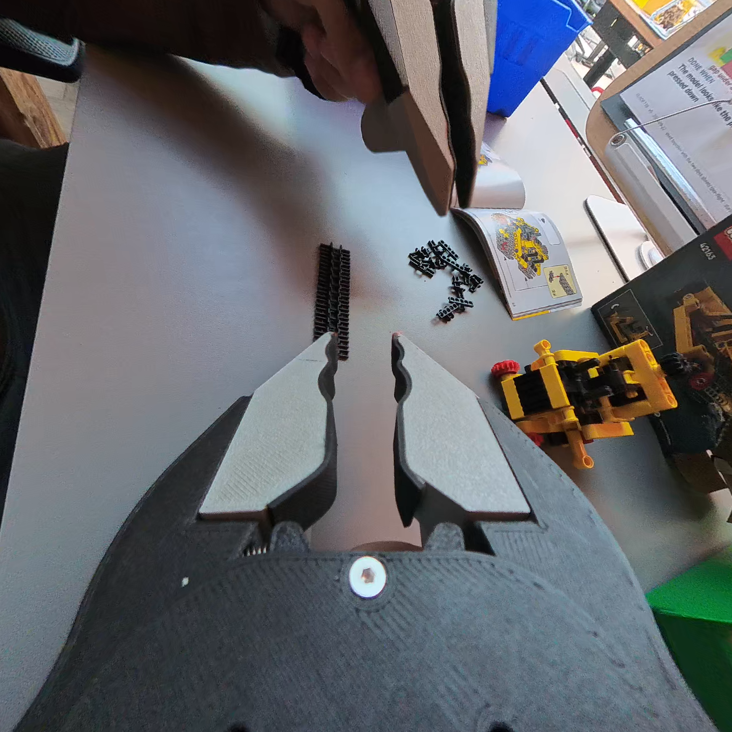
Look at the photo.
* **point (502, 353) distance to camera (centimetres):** 23
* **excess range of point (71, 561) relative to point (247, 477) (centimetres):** 4
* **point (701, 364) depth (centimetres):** 22
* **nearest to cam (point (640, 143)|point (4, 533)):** point (4, 533)
